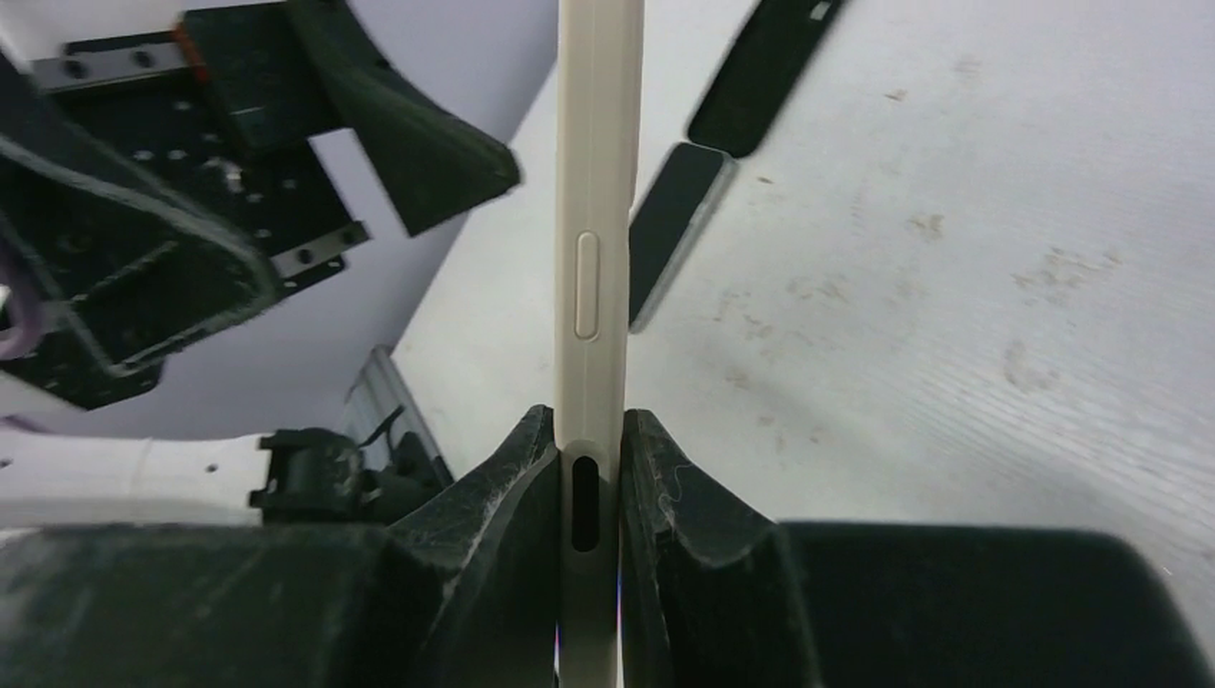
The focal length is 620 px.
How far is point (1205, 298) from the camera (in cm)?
23.7
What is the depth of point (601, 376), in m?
0.104
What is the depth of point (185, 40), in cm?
21.0
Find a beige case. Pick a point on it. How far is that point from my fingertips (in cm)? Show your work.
Where the fingertips would meet: at (590, 419), depth: about 14.9 cm
Beige case: at (596, 261), depth: about 10.0 cm
Forward = object depth - fingertip depth = 10.0 - 14.9 = -4.9 cm
Right of the fingertips: about 0.2 cm
Down from the fingertips: about -3.1 cm
Straight-line distance = sqrt(forward^2 + right^2 + down^2) = sqrt((-4.9)^2 + 0.2^2 + (-3.1)^2) = 5.8 cm
